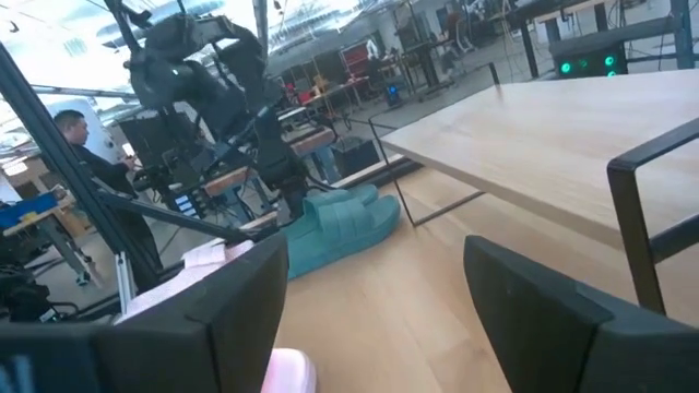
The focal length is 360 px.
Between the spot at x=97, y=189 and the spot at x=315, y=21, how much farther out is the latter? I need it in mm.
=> 3288mm
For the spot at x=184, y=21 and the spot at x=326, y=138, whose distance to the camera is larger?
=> the spot at x=326, y=138
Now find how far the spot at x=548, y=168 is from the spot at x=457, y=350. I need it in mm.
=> 186mm
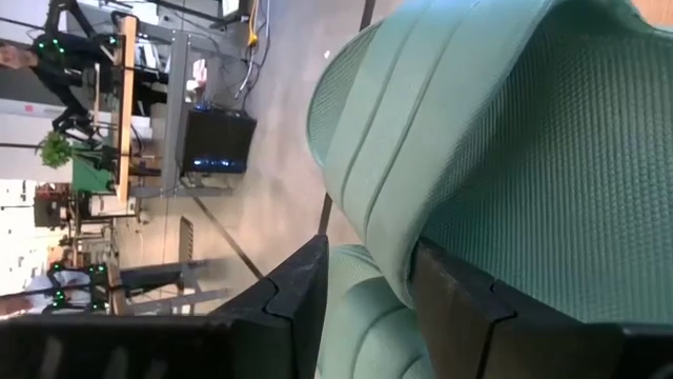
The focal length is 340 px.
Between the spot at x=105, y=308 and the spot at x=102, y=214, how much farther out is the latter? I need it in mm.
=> 2703mm
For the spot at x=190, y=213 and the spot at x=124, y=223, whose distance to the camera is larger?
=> the spot at x=124, y=223
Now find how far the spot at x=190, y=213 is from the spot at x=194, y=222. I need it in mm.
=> 163mm
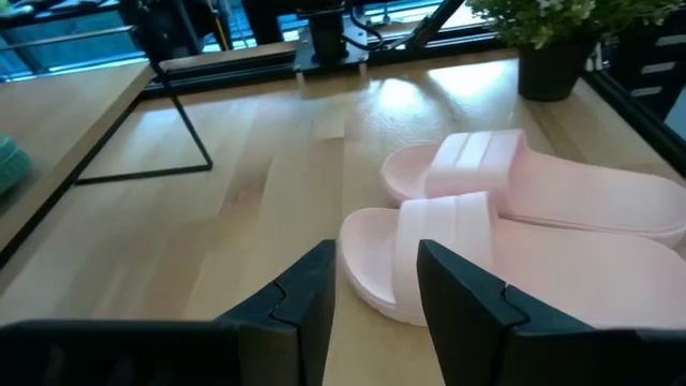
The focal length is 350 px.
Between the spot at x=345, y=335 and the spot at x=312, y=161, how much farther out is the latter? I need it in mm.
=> 171mm
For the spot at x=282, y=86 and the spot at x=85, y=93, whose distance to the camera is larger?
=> the spot at x=282, y=86
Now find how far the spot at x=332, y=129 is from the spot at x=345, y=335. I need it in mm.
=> 301mm
